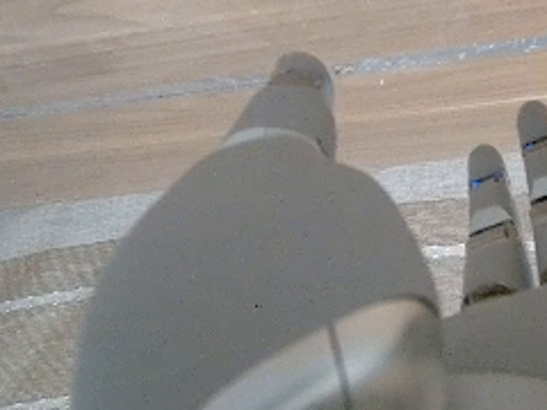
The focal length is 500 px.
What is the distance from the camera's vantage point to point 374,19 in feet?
0.877

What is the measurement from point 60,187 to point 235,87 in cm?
34.6

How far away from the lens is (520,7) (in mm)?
243

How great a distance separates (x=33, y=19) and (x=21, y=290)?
446 mm

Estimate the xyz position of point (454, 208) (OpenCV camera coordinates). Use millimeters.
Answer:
(193, 5, 516)

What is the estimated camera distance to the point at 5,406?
0.654m

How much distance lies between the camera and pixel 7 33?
304 millimetres

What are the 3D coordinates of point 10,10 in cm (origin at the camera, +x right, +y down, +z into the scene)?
(-12.0, -8.8, 28.4)

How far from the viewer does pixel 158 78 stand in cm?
35.1

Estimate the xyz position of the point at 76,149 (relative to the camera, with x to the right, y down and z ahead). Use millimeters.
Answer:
(-157, -46, 493)

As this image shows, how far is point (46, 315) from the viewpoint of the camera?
65.8 cm

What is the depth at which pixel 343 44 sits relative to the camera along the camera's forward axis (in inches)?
11.57

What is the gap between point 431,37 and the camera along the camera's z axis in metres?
0.280

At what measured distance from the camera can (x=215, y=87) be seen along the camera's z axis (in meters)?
0.363
